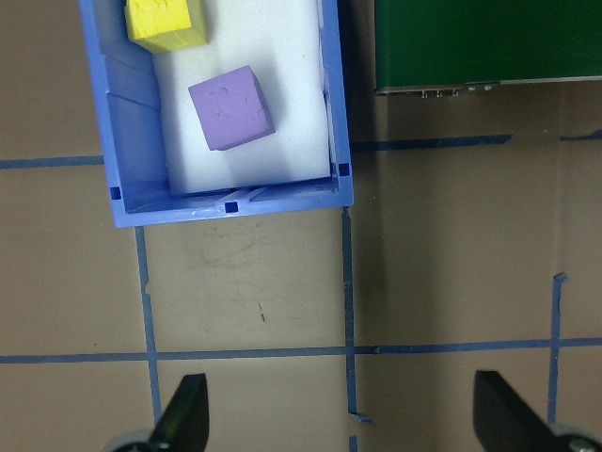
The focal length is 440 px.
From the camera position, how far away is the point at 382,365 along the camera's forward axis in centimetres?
51.3

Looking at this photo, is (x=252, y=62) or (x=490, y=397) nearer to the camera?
(x=490, y=397)

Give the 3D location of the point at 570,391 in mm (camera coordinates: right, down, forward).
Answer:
(310, 192, 506)

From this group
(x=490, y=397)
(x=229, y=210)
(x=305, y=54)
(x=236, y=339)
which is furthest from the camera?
(x=236, y=339)

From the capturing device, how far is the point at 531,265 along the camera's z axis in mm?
486

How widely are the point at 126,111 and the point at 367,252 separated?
28.5 cm

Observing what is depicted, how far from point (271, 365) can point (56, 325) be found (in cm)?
26.4

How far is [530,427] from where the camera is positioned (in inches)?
4.29

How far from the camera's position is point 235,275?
0.505 m

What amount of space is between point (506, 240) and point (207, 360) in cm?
37.3

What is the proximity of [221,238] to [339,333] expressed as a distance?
176mm

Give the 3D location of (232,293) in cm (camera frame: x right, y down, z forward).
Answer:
(-8.4, 7.8, 50.9)

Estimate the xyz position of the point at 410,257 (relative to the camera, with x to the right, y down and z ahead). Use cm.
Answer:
(11.9, 3.5, 49.2)

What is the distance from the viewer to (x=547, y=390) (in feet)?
1.664

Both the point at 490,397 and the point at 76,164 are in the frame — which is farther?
the point at 76,164

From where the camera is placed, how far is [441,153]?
1.551 feet

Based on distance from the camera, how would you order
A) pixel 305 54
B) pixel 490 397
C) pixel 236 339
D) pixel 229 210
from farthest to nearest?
pixel 236 339
pixel 305 54
pixel 229 210
pixel 490 397

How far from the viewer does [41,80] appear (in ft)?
1.582

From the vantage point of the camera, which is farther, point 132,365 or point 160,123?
point 132,365

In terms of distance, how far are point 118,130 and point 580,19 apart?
0.416 meters

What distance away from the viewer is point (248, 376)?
523 mm

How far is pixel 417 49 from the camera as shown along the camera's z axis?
39.5 centimetres

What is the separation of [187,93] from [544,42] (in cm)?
33.9
